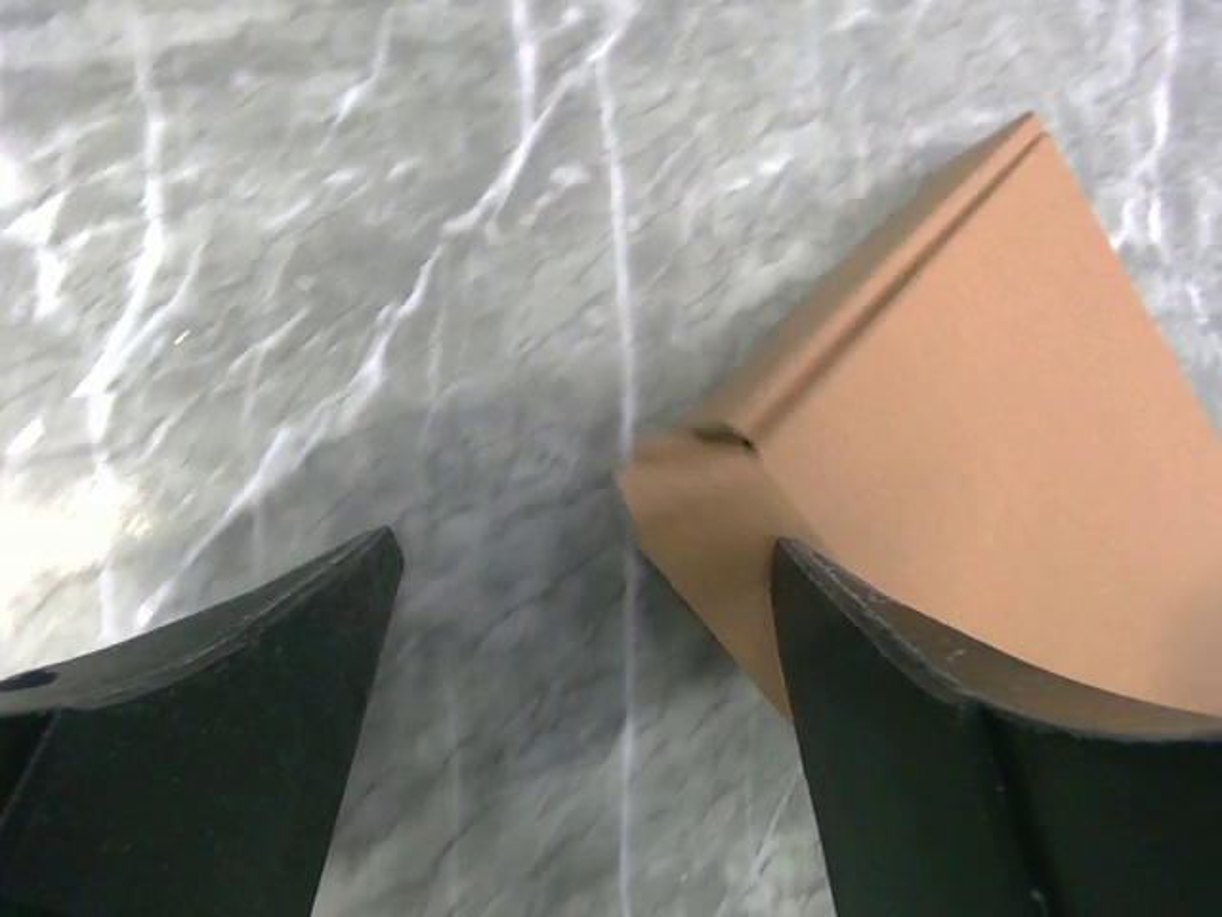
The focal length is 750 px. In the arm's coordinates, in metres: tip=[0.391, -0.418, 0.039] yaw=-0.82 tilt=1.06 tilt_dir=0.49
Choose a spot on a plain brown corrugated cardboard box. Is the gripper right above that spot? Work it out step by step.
Plain brown corrugated cardboard box: pixel (974, 421)
Where the gripper would land: (543, 551)
Error right in the image: about 0.096 m
Error up in the image: about 0.033 m
Image right, in the arm's axes = (cos(yaw), sin(yaw)) = (cos(-0.82), sin(-0.82)) = (0.682, -0.731)
Image up, in the arm's axes = (-sin(yaw), cos(yaw)) = (0.731, 0.682)
Move = error right * image right + error up * image up = 0.096 * (0.682, -0.731) + 0.033 * (0.731, 0.682) = (0.090, -0.048) m
Target = tip + move = (0.391, -0.418) + (0.090, -0.048) = (0.481, -0.466) m
Length of the move = sqrt(0.090^2 + (-0.048)^2) = 0.102 m
Lined up (within 0.02 m)? 0.102 >= 0.02, so no
